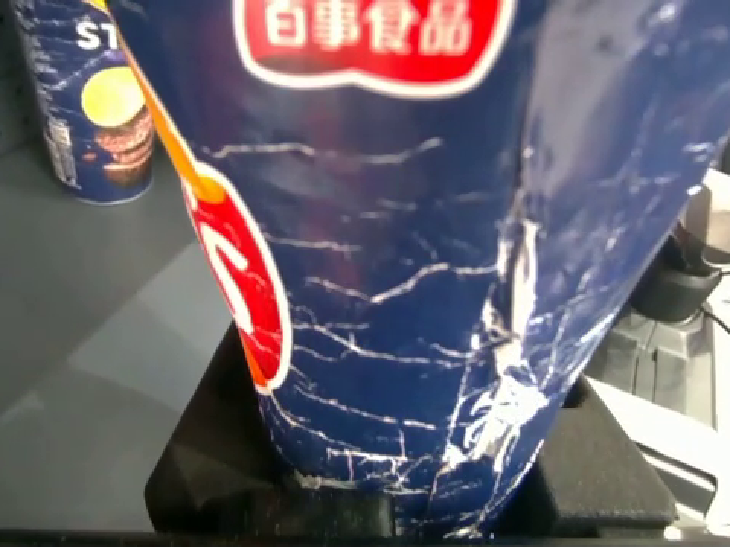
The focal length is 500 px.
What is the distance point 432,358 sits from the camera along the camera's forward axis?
5.4cm

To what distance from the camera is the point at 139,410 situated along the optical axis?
0.895 ft

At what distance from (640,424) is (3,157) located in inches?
21.84

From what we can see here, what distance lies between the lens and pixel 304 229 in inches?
1.83

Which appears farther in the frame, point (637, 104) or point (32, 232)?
point (32, 232)

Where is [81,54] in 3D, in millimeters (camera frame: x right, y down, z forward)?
(-157, -122, 270)

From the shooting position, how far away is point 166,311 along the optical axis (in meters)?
0.319

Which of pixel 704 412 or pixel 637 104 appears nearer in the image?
pixel 637 104

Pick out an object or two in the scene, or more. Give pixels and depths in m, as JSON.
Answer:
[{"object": "held can", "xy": [462, 229], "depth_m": 0.045}]

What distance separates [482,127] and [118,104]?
32.3 cm

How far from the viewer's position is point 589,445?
7.8 cm

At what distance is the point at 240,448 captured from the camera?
76mm

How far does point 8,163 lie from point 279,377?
0.389 meters

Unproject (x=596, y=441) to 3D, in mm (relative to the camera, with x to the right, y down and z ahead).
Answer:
(36, 26, 79)

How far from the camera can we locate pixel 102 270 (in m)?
0.323

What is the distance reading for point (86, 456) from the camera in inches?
9.83

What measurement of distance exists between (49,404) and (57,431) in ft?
0.055

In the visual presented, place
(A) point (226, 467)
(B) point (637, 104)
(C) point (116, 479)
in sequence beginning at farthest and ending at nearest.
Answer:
1. (C) point (116, 479)
2. (A) point (226, 467)
3. (B) point (637, 104)
